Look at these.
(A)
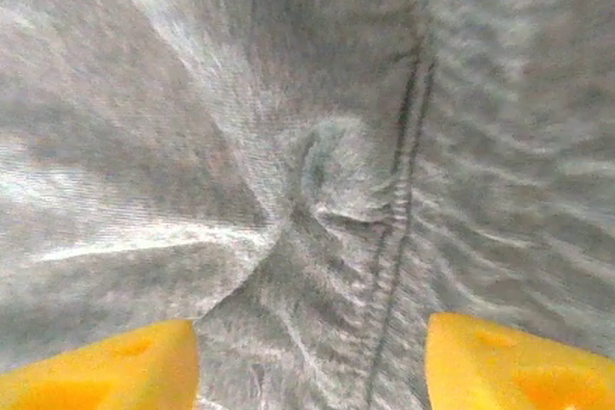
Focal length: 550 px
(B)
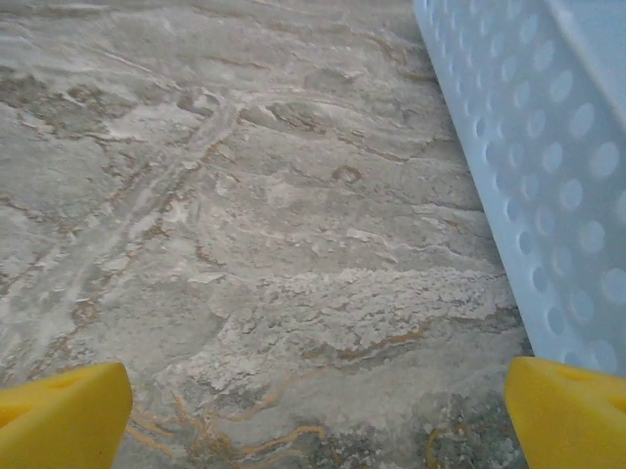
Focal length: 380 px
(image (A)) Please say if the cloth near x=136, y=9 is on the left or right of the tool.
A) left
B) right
A) left
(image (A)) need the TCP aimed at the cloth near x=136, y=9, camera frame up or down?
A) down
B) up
B) up
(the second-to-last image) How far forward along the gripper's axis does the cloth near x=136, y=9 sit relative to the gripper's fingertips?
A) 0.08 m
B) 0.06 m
B) 0.06 m
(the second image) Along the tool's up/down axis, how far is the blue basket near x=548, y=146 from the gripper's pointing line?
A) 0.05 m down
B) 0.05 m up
B) 0.05 m up
